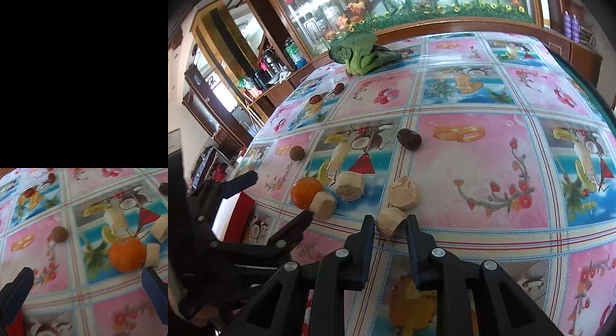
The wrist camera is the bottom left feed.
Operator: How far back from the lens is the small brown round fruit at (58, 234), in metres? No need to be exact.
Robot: Close to 0.17 m.
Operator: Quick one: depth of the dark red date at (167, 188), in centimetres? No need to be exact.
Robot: Depth: 14 cm.
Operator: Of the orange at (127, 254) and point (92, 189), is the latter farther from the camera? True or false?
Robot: true
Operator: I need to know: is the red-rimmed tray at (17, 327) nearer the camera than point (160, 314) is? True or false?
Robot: false
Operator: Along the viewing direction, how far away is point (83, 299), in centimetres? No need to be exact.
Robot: 14 cm.
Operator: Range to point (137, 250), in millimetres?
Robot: It's about 115 mm away.
